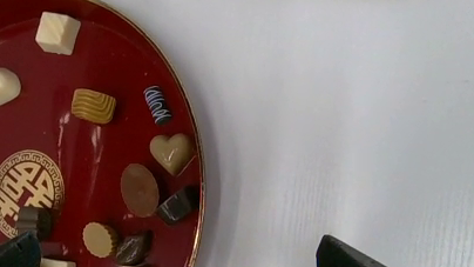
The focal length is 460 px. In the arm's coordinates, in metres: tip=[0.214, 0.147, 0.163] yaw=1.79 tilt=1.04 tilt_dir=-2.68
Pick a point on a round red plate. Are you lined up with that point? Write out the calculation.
Round red plate: pixel (116, 61)
Spot straight below the gripper: (268, 245)
Error right in the image ≈ -0.106 m
Error up in the image ≈ 0.131 m
Image right, in the arm's axes = (cos(yaw), sin(yaw)) = (cos(1.79), sin(1.79)) = (-0.217, 0.976)
Image up, in the arm's axes = (-sin(yaw), cos(yaw)) = (-0.976, -0.217)
Move = error right × image right + error up × image up = -0.106 × (-0.217, 0.976) + 0.131 × (-0.976, -0.217) = (-0.105, -0.132) m
Goal = tip + move = (0.214, 0.147) + (-0.105, -0.132) = (0.109, 0.015) m
Distance to move = √((-0.105)² + (-0.132)²) = 0.169 m
Lined up (within 0.02 m)? 0.169 ≥ 0.02, so no
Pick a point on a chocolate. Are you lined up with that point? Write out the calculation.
Chocolate: pixel (184, 201)
Spot straight below the gripper: (268, 245)
Error right in the image ≈ -0.045 m
Error up in the image ≈ 0.026 m
Image right, in the arm's axes = (cos(yaw), sin(yaw)) = (cos(1.79), sin(1.79)) = (-0.217, 0.976)
Image up, in the arm's axes = (-sin(yaw), cos(yaw)) = (-0.976, -0.217)
Move = error right × image right + error up × image up = -0.045 × (-0.217, 0.976) + 0.026 × (-0.976, -0.217) = (-0.016, -0.050) m
Goal = tip + move = (0.214, 0.147) + (-0.016, -0.050) = (0.198, 0.097) m
Distance to move = √((-0.016)² + (-0.050)²) = 0.052 m
Lined up (within 0.02 m)? 0.052 ≥ 0.02, so no
